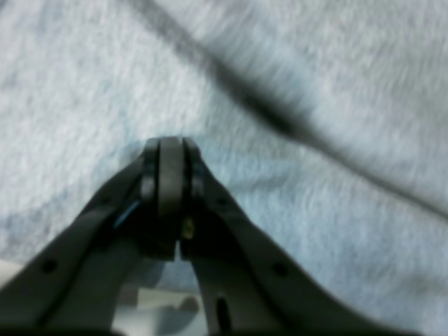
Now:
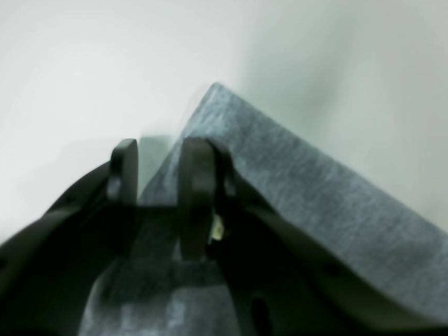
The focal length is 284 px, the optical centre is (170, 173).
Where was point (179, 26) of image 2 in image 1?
out of view
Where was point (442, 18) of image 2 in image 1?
out of view
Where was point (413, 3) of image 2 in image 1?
out of view
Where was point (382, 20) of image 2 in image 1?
out of view
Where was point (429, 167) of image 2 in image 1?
out of view
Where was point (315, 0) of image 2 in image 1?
out of view
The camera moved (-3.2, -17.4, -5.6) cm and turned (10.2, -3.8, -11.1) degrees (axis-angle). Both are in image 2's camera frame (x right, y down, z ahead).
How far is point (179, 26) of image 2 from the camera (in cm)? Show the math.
Match in image 1: out of view, so can't triangulate
Estimated depth ≈ 13.2 cm
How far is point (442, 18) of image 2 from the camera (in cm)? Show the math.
Match in image 1: out of view, so can't triangulate
Estimated depth ≈ 16.0 cm
